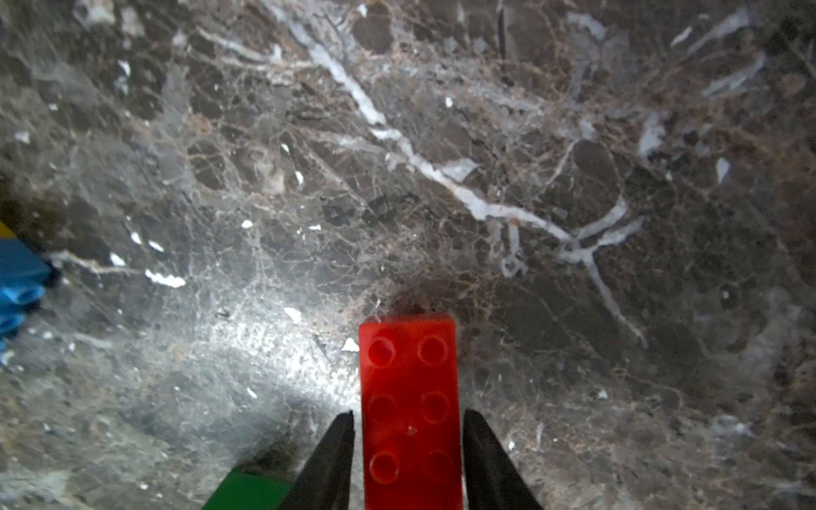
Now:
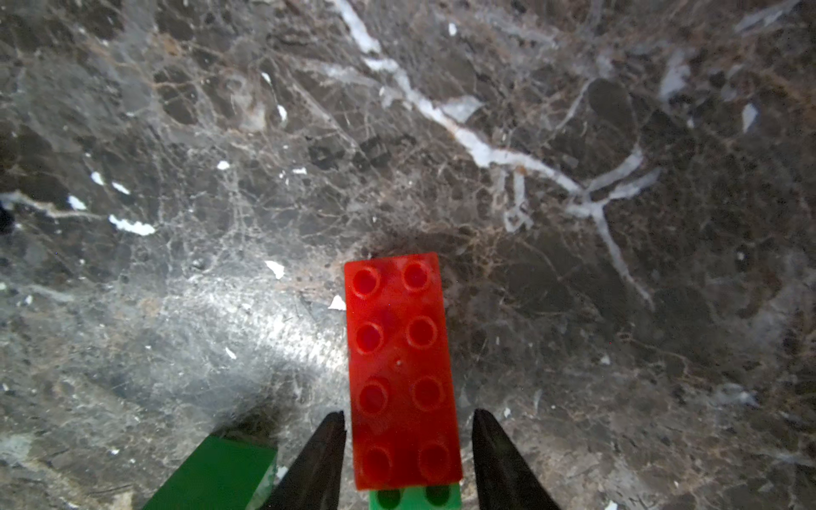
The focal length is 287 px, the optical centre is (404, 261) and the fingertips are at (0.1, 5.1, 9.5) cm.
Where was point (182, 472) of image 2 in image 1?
[208, 506]
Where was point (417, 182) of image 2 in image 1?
[421, 235]
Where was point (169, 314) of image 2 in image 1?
[197, 357]
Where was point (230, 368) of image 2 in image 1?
[251, 406]
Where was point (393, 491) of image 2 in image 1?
out of view
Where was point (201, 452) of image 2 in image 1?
[224, 487]
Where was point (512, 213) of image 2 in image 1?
[508, 260]
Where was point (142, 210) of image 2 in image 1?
[174, 265]
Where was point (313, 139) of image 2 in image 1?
[326, 199]
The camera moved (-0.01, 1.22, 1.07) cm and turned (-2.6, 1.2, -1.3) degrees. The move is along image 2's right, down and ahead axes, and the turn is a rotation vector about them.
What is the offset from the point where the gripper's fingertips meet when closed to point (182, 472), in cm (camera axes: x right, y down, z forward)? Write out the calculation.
In image 1: (208, 506)
Lens distortion: small
Without the rotation = (208, 506) rotated by (2.6, -1.2, 1.3) degrees = (201, 483)
Shift in x = 201 - 182 = 19 px
Pixels from centre = 201 - 404 = -203 px
Depth = (focal length * move right - pixels from centre * move ahead) / shift = (287 * (-0.01) - (-203) * 1.07) / 19 = (-2.87 - (-217.21)) / 19 = 214.34 / 19 = 11.3 cm
Right of the camera ~ -8.8 cm
Down from the camera ~ 7.8 cm
Offset = (right, down, depth) - fingertips = (-8.8, 7.8, 11.3) - (0.1, 5.1, 9.5) = (-8.9, 2.7, 1.8) cm
Between the fingers? no
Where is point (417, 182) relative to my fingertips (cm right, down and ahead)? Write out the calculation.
In image 1: (421, 235)
Lens distortion: small, but non-square pixels can throw off triangulation
Depth by eye ~ 10.8 cm
Right of the camera ~ 0.5 cm
Down from the camera ~ -2.8 cm
Offset = (right, down, depth) - fingertips = (0.5, -2.8, 10.8) - (0.1, 5.1, 9.5) = (0.4, -7.9, 1.3) cm
Between the fingers? no
